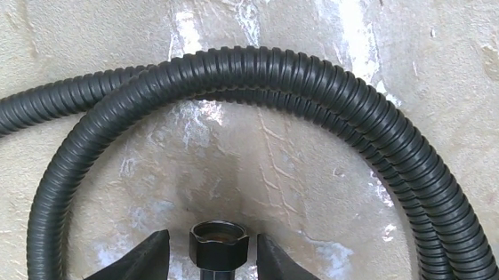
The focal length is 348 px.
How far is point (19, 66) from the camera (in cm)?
14.1
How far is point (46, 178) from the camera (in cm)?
13.3
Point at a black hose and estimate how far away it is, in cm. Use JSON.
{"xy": [297, 78], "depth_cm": 11.0}
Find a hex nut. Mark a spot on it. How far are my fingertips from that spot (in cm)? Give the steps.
Where the fingertips would meet: pixel (212, 241), depth ≈ 14.8 cm
Hex nut: pixel (221, 246), depth ≈ 13.0 cm
Forward = object depth − fingertip depth = 13.0 − 14.8 = -1.8 cm
Right of the fingertips ≈ 0.5 cm
Down from the fingertips ≈ -0.1 cm
Straight-line distance = √(forward² + right² + down²) = √((-1.8)² + 0.5² + (-0.1)²) = 1.9 cm
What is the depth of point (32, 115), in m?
0.14
